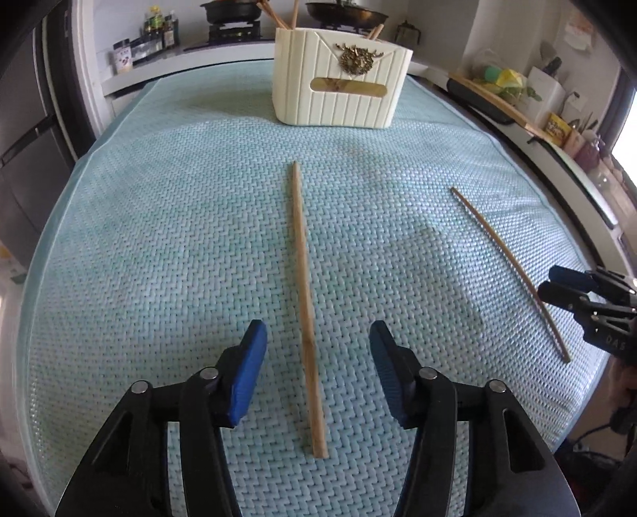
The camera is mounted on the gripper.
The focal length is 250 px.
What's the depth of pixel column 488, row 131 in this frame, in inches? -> 17.2in.
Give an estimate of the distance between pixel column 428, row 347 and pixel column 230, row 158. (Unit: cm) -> 23.9cm.
